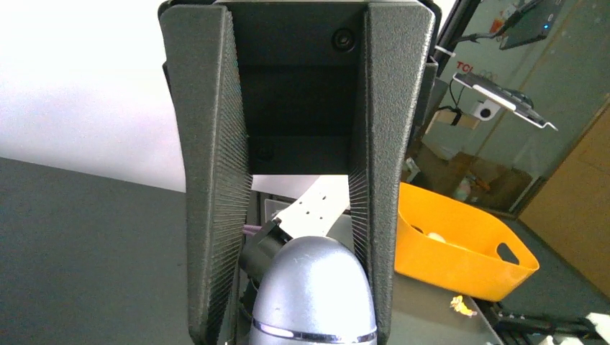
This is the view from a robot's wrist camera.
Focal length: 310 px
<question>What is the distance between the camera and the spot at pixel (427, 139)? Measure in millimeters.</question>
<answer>The camera is 2914 millimeters from the spot at pixel (427, 139).</answer>
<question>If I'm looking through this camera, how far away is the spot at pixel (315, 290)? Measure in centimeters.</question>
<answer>The depth is 7.0 centimeters.</answer>
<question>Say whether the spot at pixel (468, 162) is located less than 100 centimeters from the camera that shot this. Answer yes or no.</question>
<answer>No</answer>
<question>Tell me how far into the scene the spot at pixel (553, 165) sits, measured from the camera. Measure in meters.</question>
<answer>The spot at pixel (553, 165) sits about 3.241 meters away.</answer>
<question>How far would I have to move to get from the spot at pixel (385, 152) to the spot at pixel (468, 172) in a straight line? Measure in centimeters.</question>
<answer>About 350.5 centimeters apart.</answer>
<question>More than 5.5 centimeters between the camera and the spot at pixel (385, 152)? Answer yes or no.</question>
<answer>Yes</answer>
